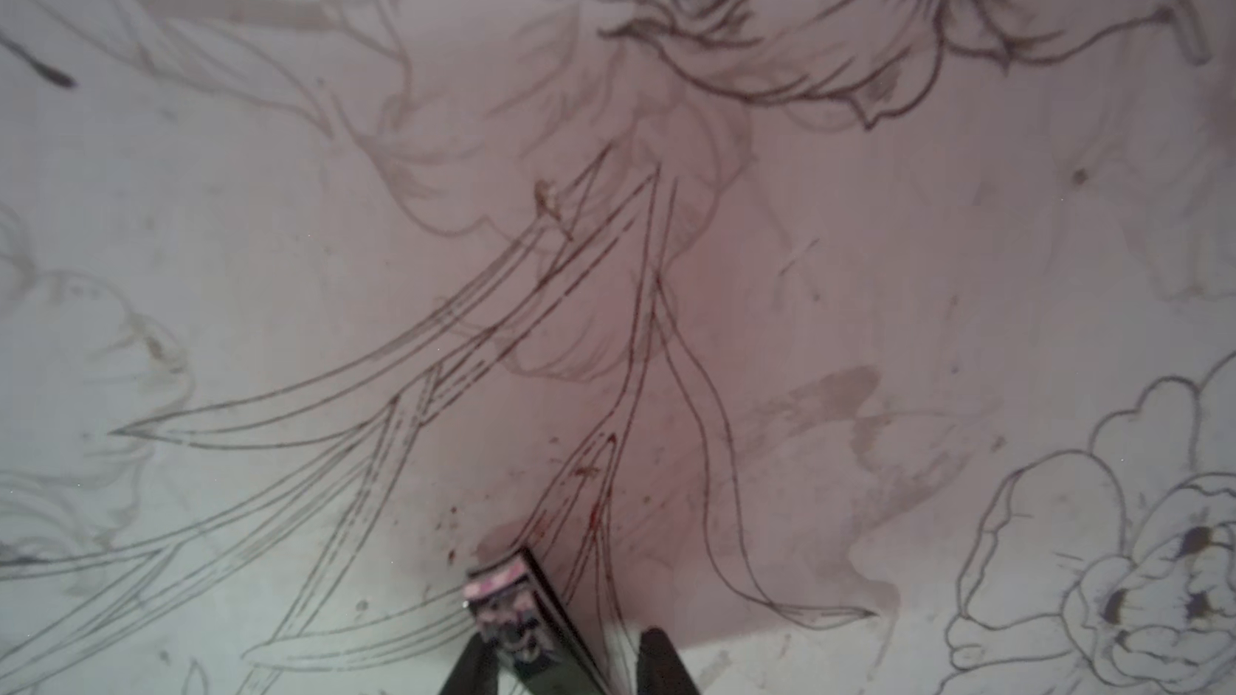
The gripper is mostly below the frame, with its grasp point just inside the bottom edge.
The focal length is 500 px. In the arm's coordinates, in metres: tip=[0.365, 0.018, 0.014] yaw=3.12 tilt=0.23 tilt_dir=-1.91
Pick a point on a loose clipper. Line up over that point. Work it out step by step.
Loose clipper: pixel (560, 686)
Going straight down, the gripper lands at: (571, 663)
Error right in the picture: about -0.002 m
Error up in the picture: about 0.000 m
Picture right, in the arm's axes = (cos(yaw), sin(yaw)) = (cos(3.12), sin(3.12)) = (-1.000, 0.022)
Picture up, in the arm's axes = (-sin(yaw), cos(yaw)) = (-0.022, -1.000)
Move = error right * picture right + error up * picture up = -0.002 * (-1.000, 0.022) + 0.000 * (-0.022, -1.000) = (0.002, 0.000) m
New position = tip + move = (0.365, 0.018) + (0.002, 0.000) = (0.367, 0.018) m
Length of the move = sqrt(0.002^2 + 0.000^2) = 0.002 m
Lined up before the move (within 0.02 m)? 0.002 < 0.02, so yes
